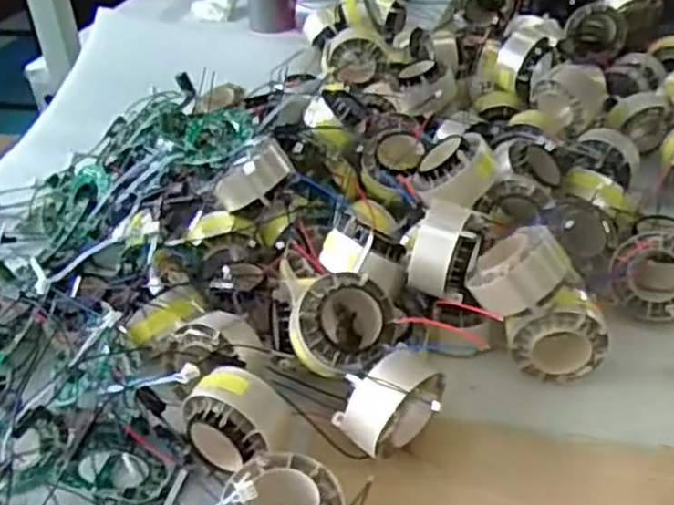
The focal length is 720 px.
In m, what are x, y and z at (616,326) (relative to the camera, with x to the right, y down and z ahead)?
(0.210, 0.056, 0.538)

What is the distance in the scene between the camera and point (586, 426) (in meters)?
0.486

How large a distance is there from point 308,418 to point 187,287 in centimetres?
13.4

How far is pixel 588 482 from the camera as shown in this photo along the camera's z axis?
17.81 inches

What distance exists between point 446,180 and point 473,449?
199 millimetres

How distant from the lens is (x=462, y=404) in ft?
1.648

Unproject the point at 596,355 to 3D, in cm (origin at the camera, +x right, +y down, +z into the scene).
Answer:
(17.7, 7.1, 49.1)

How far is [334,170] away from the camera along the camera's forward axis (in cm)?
64.7

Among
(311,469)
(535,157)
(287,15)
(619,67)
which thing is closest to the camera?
(311,469)

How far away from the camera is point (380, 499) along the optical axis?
0.442 metres

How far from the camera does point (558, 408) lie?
0.496 meters

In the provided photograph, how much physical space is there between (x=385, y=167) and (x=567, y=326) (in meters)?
0.212

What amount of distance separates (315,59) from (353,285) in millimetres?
506

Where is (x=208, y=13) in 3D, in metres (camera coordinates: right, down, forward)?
(-0.215, -0.400, 1.196)

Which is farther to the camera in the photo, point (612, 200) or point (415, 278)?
point (612, 200)

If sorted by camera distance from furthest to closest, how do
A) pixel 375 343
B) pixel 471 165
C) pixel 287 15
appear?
pixel 287 15, pixel 471 165, pixel 375 343

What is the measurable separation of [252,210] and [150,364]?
0.168 metres

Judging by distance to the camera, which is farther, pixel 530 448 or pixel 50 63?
pixel 50 63

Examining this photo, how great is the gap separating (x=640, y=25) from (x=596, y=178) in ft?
1.134

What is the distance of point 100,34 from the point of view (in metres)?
0.970

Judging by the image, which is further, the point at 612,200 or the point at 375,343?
the point at 612,200

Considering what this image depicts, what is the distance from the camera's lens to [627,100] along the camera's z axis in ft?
2.445

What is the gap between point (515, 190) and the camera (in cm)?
54.7
